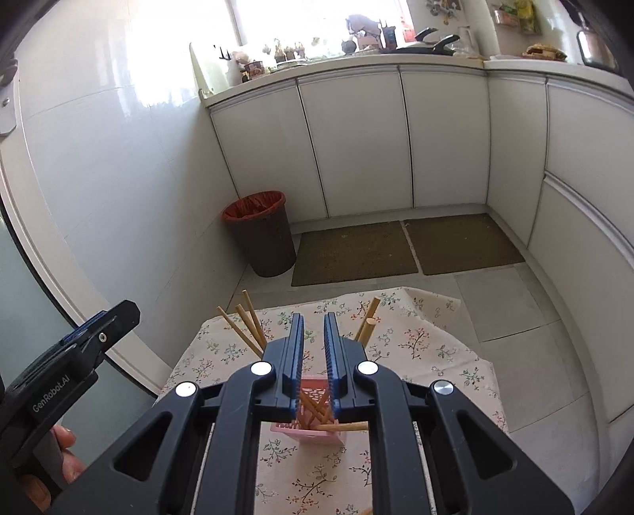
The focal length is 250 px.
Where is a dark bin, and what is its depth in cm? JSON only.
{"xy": [256, 220], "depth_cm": 84.4}
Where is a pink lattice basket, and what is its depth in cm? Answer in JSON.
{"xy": [313, 385], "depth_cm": 27.4}
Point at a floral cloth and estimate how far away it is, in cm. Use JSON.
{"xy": [423, 349], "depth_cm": 35.7}
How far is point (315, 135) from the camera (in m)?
0.889
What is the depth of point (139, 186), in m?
0.526
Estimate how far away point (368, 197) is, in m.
1.047
